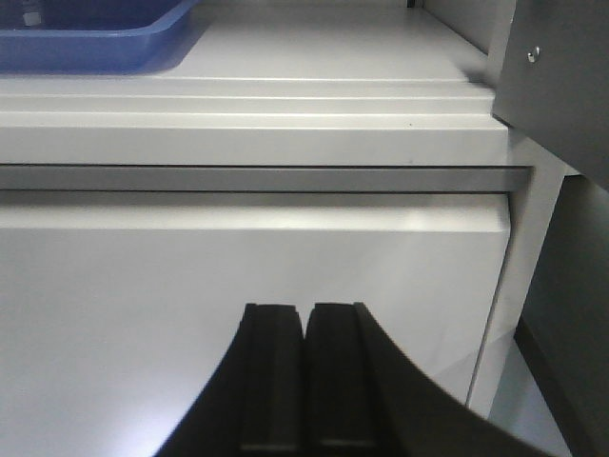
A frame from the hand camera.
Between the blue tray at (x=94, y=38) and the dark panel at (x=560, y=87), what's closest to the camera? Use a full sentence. Of the dark panel at (x=560, y=87) and the blue tray at (x=94, y=38), the one nearer the lens is the dark panel.
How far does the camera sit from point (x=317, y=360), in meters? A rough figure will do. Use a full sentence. From the lens, point (x=317, y=360) is about 0.09 m away.
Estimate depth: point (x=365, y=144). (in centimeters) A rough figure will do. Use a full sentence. In this image, the depth of point (x=365, y=144) is roughly 28 cm.
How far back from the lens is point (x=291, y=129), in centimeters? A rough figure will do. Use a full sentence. The distance between the lens and point (x=291, y=129) is 28 cm.
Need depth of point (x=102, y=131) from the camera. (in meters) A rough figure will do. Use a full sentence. The estimated depth of point (x=102, y=131) from the camera is 0.28 m.
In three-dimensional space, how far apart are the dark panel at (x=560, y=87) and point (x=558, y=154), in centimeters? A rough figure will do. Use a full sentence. Point (x=558, y=154) lies at a distance from the dark panel at (x=560, y=87) of about 3 cm.
